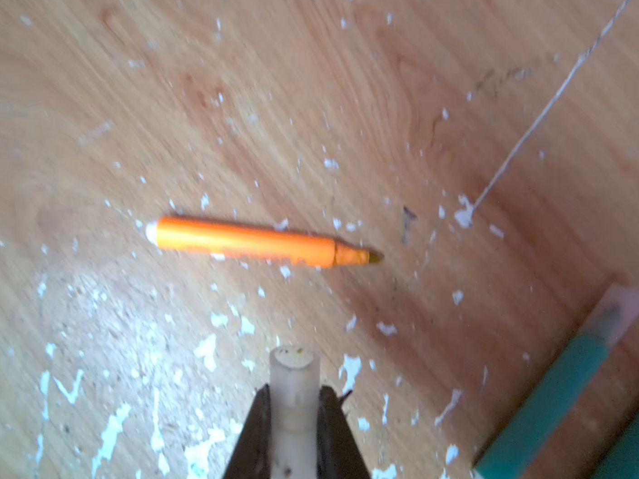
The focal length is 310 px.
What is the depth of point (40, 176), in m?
0.170
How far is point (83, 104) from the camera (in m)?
0.174
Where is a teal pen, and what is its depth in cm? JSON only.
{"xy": [551, 399], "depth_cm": 16.3}
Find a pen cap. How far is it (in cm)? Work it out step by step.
Location: (621, 304)
Opposite edges: (597, 338), (633, 287)
Span in pixels = sqrt((633 - 597)^2 + (338 - 287)^2) = 62 px
True span ≈ 3.5 cm
Distance from the camera = focal length * true span / span in pixels = 310 * 3.5 / 62 = 17.5 cm
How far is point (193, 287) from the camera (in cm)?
16.9
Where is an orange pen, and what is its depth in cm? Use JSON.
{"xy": [175, 233], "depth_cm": 15.8}
